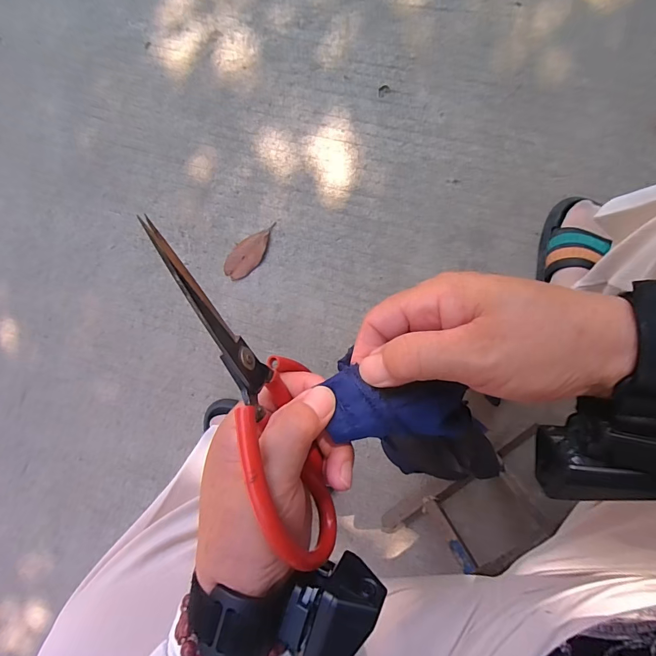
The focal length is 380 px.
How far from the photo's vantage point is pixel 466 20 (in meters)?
0.694

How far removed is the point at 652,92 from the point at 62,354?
124.6cm

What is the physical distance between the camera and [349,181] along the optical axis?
732 mm

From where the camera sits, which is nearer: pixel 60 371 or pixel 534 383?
pixel 534 383

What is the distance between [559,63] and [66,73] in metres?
1.011

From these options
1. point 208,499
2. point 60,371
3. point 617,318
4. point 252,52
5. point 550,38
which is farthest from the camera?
point 60,371

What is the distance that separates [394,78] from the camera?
716mm

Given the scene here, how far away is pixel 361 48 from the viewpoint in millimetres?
731

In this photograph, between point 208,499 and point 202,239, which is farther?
point 202,239

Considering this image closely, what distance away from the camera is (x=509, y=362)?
16.6cm

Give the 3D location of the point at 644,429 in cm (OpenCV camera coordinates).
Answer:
(14.4, 4.6, 17.5)

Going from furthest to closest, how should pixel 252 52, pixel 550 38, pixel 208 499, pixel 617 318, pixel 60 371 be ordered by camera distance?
1. pixel 60 371
2. pixel 252 52
3. pixel 550 38
4. pixel 208 499
5. pixel 617 318

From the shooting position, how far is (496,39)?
685 millimetres

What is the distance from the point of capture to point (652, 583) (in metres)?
0.258

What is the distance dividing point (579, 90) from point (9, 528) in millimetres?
1440

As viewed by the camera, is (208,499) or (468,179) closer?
(208,499)

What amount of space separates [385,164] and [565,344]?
0.641m

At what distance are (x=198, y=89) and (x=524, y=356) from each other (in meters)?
0.877

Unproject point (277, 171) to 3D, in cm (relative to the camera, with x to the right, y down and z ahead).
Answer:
(-10.0, -30.7, 75.5)

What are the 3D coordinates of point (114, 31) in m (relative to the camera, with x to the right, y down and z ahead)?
(-0.461, -0.641, 0.830)

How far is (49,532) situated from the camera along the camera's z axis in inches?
33.44

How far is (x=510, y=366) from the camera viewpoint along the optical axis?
0.166 meters

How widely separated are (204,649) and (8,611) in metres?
1.061
